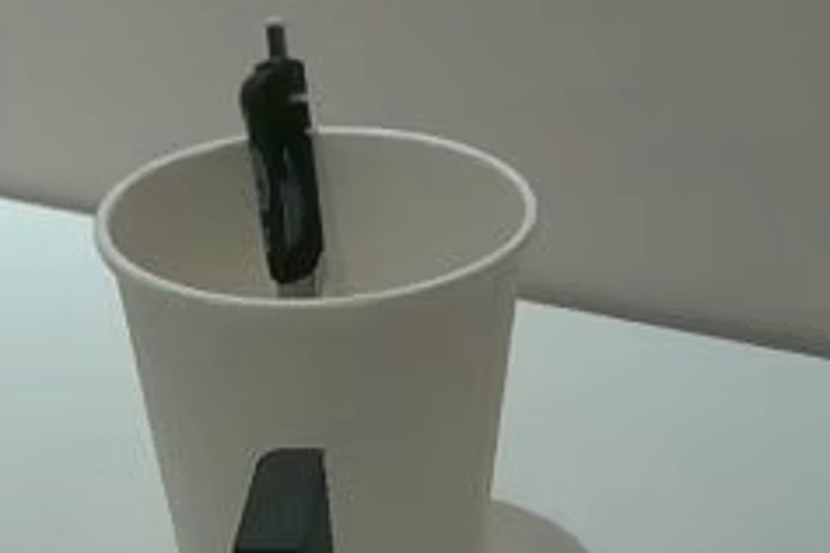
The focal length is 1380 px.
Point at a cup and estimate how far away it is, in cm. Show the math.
Location: (376, 372)
Edge pixels: (160, 467), (502, 376)
Size in the image = √((502 − 160)² + (467 − 376)²) = 354 px
Physical size ≈ 7.0 cm
Distance = focal length × physical size / size in the image = 1380 × 7.0 / 354 = 27.3 cm
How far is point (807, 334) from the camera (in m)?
0.460
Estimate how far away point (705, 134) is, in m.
0.445
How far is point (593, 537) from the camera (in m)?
0.362
